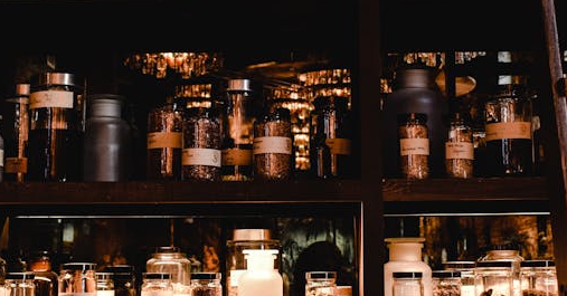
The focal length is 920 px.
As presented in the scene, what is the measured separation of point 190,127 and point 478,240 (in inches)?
32.1

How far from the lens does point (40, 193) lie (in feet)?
6.45

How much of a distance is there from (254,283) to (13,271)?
22.1 inches

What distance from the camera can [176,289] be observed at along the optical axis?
1981 mm

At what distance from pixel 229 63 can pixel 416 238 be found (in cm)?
67

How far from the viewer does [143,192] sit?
195 centimetres

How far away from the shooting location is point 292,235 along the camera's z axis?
2.32 meters

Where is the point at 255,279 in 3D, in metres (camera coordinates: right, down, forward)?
(-0.06, 0.28, 1.96)

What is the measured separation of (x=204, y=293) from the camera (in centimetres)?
193

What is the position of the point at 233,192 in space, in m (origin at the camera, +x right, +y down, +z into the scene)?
(-0.10, 0.09, 1.92)

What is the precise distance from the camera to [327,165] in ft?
6.85

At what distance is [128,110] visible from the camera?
7.37 ft

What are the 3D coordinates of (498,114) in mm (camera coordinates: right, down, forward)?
(486, -76, 2073)

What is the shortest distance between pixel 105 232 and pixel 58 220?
0.12m

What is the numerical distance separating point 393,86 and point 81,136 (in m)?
0.77

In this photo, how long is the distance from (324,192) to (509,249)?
487mm

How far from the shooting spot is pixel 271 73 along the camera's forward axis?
2417 mm

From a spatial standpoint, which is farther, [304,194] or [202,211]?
[202,211]

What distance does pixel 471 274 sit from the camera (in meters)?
1.99
